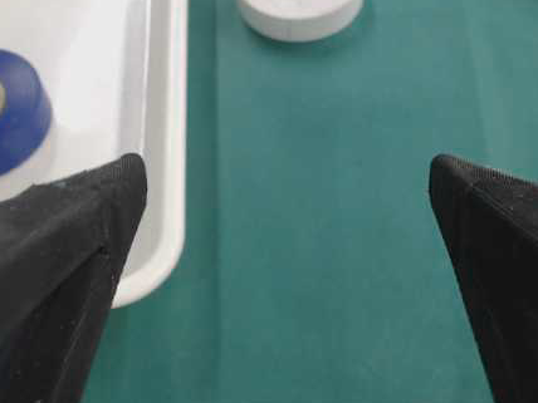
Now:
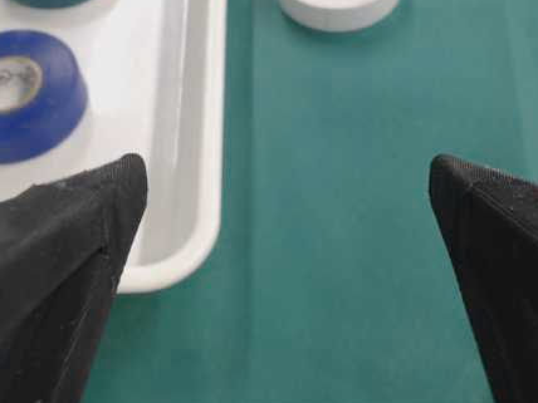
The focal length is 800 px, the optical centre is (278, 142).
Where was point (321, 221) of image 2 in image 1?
[287, 230]
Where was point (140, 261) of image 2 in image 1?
hidden
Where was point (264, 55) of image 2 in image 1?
[227, 67]
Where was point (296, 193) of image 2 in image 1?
[262, 204]
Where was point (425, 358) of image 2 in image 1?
[394, 363]
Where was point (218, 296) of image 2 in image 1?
[186, 310]
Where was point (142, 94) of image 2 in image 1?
[106, 110]
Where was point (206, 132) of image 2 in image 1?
[169, 145]
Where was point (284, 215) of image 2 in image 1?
[251, 225]
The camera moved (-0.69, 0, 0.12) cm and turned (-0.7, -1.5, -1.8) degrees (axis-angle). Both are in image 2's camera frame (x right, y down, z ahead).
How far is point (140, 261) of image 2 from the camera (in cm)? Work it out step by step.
In image 1: hidden, so can't triangulate
Depth ≈ 36.8 cm
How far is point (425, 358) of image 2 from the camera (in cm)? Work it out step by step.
In image 1: (394, 363)
Lens distortion: small
Corrected for the turn = (394, 363) rotated by (0.7, 1.5, 1.8) degrees = (408, 357)
Shift in x = 408 − 425 = -17 px
Pixels from centre = 408 − 278 = 130 px
Depth = (focal length × move right − pixels from centre × move ahead) ÷ shift = (800 × (-0.69) − 130 × 0.12) ÷ (-17) = (-552 − 15.6) ÷ (-17) = -567.6 ÷ (-17) = 33.4 cm
